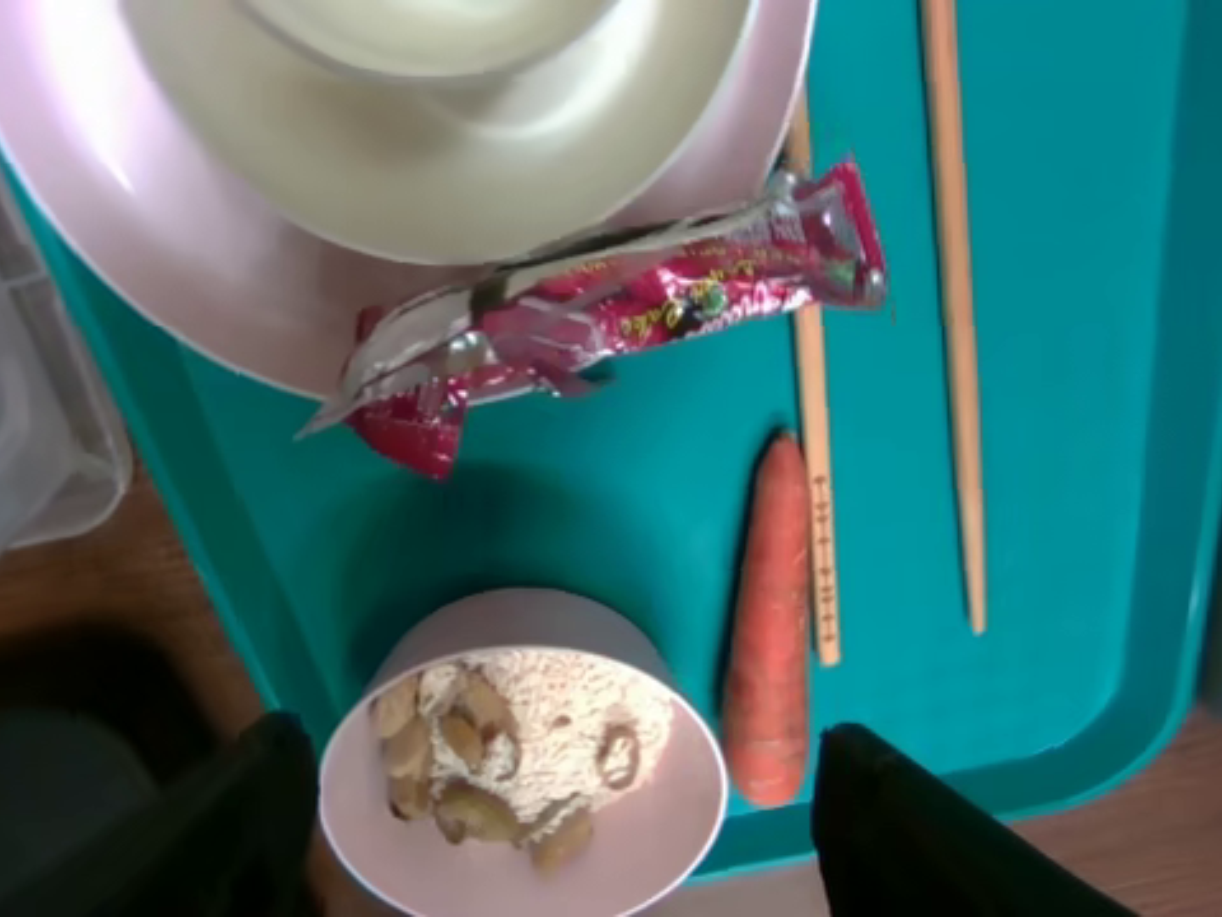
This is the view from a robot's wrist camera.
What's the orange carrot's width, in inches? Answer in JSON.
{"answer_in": 0.8}
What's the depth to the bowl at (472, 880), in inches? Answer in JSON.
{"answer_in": 10.8}
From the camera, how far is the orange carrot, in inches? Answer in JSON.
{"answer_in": 10.1}
